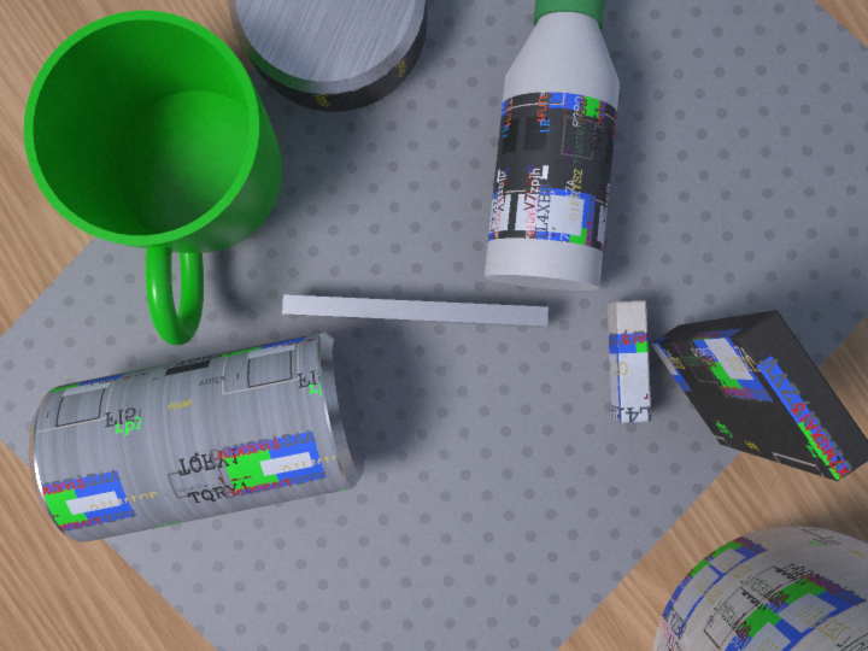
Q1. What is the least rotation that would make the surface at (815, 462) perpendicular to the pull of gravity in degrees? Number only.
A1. 90

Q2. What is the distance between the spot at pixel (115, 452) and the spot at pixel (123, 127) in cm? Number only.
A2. 15.2

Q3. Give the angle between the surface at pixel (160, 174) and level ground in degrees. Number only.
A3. 0

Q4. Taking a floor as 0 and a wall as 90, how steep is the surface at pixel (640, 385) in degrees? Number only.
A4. 0

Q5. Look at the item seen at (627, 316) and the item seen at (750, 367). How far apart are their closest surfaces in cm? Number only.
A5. 0.6

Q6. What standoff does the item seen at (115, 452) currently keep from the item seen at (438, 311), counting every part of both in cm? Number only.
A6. 1.0

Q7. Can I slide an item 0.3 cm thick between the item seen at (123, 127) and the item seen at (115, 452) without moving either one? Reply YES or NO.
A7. YES.

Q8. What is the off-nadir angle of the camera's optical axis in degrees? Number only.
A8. 3

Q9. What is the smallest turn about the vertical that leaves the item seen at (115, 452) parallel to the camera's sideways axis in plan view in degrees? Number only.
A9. 11

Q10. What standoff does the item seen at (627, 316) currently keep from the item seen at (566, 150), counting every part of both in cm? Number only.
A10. 1.0

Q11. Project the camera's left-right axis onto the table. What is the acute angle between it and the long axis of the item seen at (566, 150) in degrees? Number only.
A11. 84

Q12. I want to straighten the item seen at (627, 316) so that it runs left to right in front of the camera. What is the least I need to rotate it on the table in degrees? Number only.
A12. 88

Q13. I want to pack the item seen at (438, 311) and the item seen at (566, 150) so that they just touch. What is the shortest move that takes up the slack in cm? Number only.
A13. 1.0

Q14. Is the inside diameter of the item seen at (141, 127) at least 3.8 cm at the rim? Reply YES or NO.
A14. YES.

